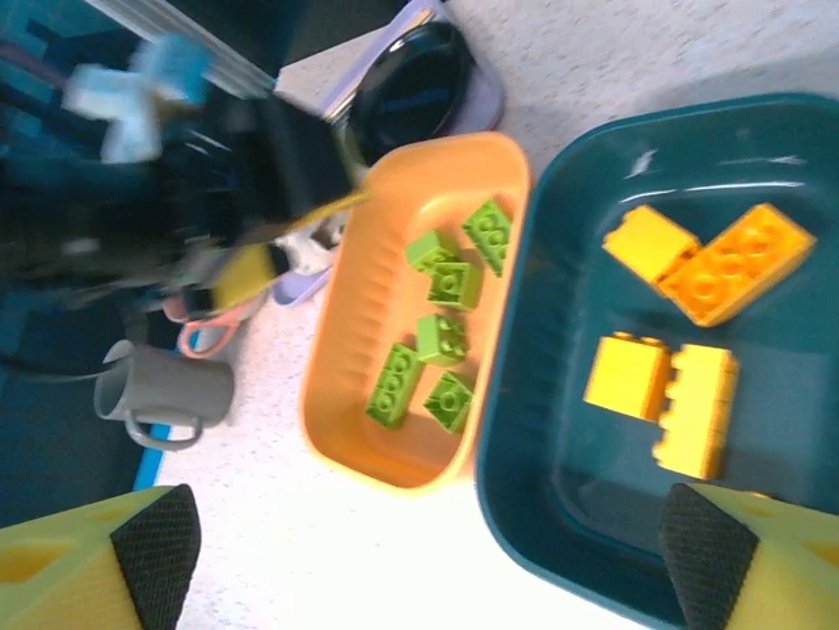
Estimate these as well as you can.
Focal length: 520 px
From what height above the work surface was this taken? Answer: 0.315 metres
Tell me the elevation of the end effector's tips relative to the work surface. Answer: 0.237 metres
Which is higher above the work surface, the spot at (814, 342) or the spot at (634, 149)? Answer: the spot at (634, 149)
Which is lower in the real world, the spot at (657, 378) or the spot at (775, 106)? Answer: the spot at (657, 378)
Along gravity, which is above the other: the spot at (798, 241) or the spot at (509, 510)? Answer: the spot at (509, 510)
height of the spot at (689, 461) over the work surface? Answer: 0.035 metres
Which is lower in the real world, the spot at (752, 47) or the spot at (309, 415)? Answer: the spot at (752, 47)
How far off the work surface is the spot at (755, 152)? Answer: 0.029 metres
